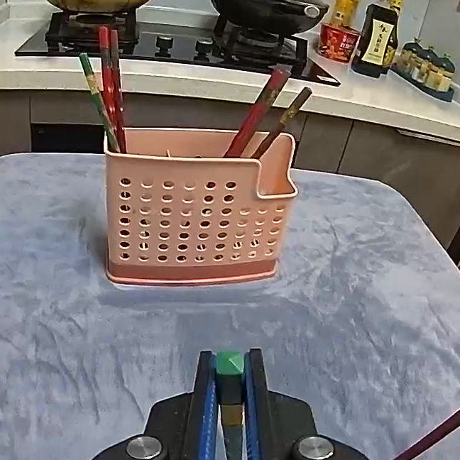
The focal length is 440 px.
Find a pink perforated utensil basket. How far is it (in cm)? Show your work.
Position in the image: (191, 216)
Edge pixels: (106, 206), (291, 206)
Apparent size = 291 - 106 = 185 px
Actual size ≈ 17.8 cm
Distance from the camera = focal length × actual size / apparent size = 440 × 17.8 / 185 = 42.3 cm
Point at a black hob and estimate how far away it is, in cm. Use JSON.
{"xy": [226, 46], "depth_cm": 102.1}
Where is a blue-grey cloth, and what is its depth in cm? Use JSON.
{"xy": [9, 357], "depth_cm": 34.0}
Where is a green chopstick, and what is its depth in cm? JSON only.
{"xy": [88, 72], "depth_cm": 34.7}
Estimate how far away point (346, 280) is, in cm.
49.8
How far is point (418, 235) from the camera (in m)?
0.612
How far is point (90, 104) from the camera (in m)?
0.816
